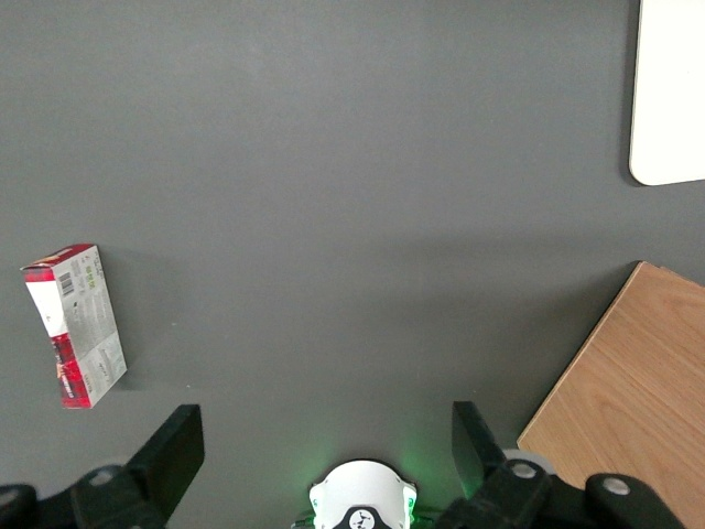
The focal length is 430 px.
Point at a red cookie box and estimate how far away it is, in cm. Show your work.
Location: (76, 325)
Endpoints: (57, 252), (101, 396)
Apparent span = sqrt((101 - 57)^2 + (396 - 252)^2) = 151 px
True span ≈ 21.8 cm
Distance from the camera = focal length * true span / apparent span = 430 * 21.8 / 151 = 62.1 cm
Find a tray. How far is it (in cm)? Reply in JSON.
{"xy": [670, 94], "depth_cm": 53.8}
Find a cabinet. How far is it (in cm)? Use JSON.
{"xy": [630, 402], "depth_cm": 53.3}
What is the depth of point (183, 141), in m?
0.572
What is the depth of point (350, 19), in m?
0.521
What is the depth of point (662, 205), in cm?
58.7
